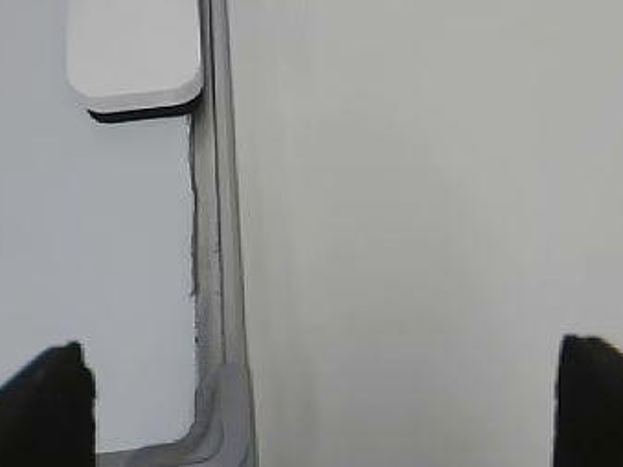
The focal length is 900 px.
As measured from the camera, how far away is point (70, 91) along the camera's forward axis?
0.44m

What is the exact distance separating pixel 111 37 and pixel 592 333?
0.831 feet

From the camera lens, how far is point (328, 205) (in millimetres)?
396

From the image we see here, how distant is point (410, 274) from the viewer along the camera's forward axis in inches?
14.76

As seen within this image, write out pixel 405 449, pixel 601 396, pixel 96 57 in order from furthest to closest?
pixel 96 57
pixel 405 449
pixel 601 396

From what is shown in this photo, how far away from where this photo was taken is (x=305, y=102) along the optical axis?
1.416 ft

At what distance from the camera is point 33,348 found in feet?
1.18

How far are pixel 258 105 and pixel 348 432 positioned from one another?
0.17 meters

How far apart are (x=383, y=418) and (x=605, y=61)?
0.709ft

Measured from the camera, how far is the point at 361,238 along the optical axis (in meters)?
0.39

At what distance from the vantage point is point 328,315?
0.37m

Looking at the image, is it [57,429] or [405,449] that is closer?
[57,429]

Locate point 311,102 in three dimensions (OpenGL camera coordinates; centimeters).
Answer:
(0.0, 6.3, -43.1)

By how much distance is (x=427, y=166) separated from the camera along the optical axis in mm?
406

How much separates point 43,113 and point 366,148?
0.505 feet

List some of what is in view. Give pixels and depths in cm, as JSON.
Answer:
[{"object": "eraser", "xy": [133, 10], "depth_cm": 43.4}]

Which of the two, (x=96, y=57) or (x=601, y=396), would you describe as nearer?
(x=601, y=396)

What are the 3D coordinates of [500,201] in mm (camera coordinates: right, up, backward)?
(83, 14, -394)
